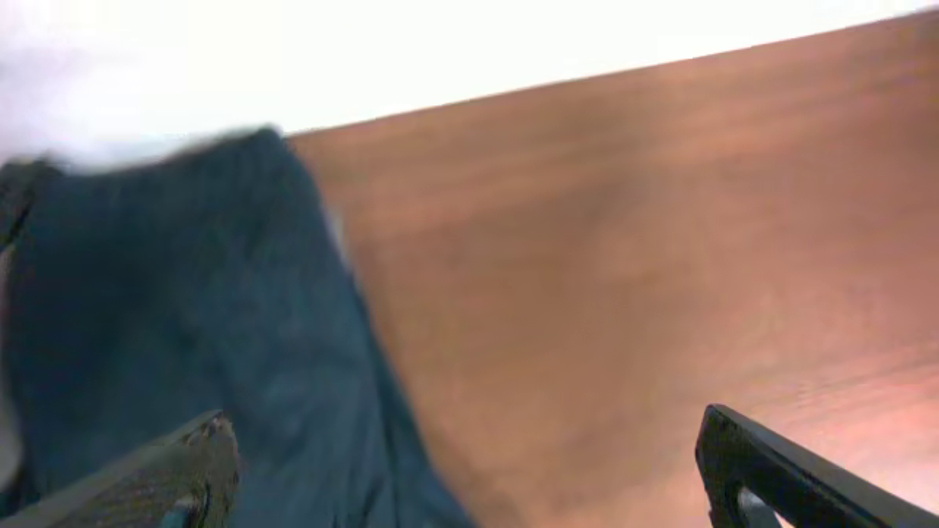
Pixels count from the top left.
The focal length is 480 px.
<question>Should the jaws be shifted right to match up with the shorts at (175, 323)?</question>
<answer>No</answer>
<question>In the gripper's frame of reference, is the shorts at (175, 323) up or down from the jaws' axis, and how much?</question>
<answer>Down: 12.2 centimetres.</answer>
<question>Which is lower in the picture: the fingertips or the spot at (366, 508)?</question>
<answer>The spot at (366, 508).</answer>
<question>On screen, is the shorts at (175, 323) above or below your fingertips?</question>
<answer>Above.</answer>
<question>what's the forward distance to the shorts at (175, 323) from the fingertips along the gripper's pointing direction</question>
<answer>Roughly 22.5 centimetres.</answer>
